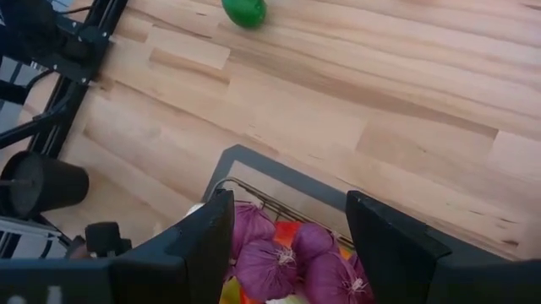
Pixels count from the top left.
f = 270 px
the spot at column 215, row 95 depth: 0.49 m.
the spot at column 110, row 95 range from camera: 0.58 m.
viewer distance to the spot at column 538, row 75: 0.34 m.
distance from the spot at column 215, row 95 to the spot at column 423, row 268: 0.47 m.
